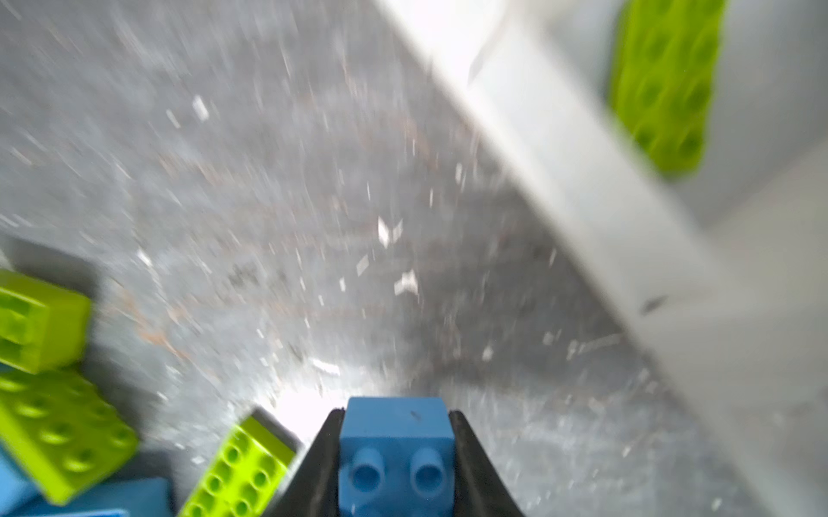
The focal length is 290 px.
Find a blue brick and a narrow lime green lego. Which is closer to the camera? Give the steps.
Blue brick: at (398, 435), depth ≈ 7.3 cm
Narrow lime green lego: at (668, 31), depth ≈ 10.7 cm
Comparison: 7.3 < 10.7
Answer: blue brick
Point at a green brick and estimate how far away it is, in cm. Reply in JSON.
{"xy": [67, 438], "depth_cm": 12.9}
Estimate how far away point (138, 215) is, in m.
0.151
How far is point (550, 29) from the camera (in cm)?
12.1
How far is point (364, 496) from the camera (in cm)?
7.1
